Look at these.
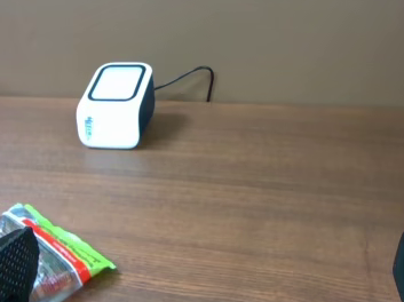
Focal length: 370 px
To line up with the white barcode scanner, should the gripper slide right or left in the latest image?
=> left
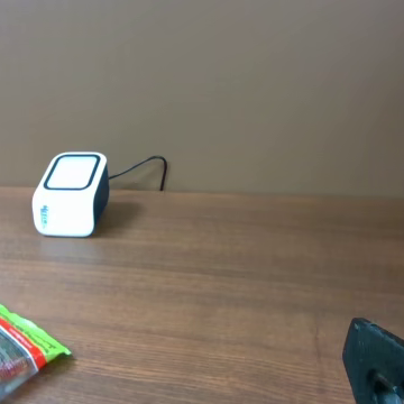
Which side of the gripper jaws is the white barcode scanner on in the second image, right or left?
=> left
